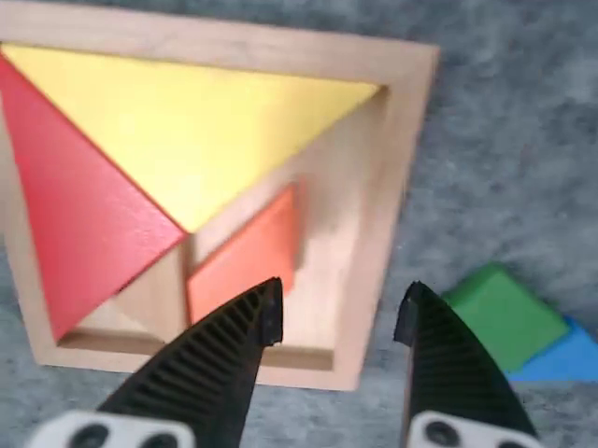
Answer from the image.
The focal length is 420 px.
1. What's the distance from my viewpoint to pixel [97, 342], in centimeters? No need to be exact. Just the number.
16
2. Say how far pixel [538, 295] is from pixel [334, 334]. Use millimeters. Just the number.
73
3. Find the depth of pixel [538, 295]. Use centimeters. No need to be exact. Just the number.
15
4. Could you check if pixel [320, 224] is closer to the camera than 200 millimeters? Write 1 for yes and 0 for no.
1
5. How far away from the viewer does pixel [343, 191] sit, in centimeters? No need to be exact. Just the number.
13
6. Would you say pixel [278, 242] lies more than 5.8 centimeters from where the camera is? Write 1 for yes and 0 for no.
1
